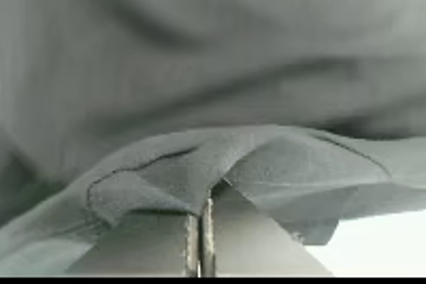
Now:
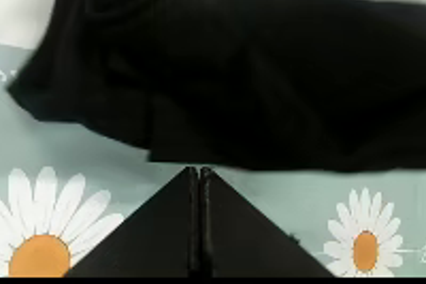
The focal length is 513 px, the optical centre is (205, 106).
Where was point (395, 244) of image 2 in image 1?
out of view
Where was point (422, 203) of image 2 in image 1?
out of view
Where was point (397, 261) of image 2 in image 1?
out of view
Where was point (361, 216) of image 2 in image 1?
out of view
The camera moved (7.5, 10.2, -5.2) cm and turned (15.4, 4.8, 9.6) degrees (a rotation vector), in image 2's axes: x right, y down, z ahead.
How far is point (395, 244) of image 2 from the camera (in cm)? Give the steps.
Match in image 1: out of view, so can't triangulate
Estimated depth ≈ 51.0 cm
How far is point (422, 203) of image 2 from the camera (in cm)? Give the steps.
Match in image 1: out of view, so can't triangulate
Estimated depth ≈ 54.3 cm
